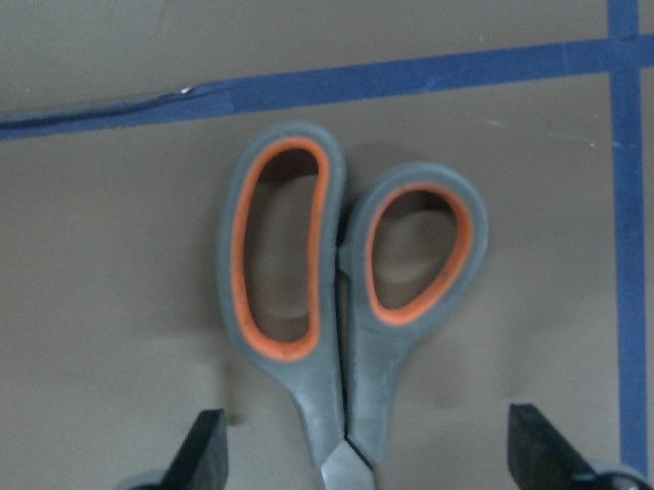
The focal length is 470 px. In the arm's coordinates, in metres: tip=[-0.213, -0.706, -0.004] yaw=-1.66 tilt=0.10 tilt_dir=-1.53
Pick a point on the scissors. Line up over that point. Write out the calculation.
Scissors: at (345, 428)
Spot straight below the gripper: (364, 417)
Gap right in the picture ≈ -0.007 m
Gap up in the picture ≈ 0.000 m
Picture right, in the arm's axes = (cos(yaw), sin(yaw)) = (cos(-1.66), sin(-1.66)) = (-0.089, -0.996)
Picture up, in the arm's axes = (-sin(yaw), cos(yaw)) = (0.996, -0.089)
Move = gap right × picture right + gap up × picture up = -0.007 × (-0.089, -0.996) + 0.000 × (0.996, -0.089) = (0.001, 0.007) m
New position = tip + move = (-0.213, -0.706) + (0.001, 0.007) = (-0.212, -0.699) m
Distance to move = √(0.001² + 0.007²) = 0.007 m
Lined up already (within 0.02 m)? 0.007 < 0.02, so yes
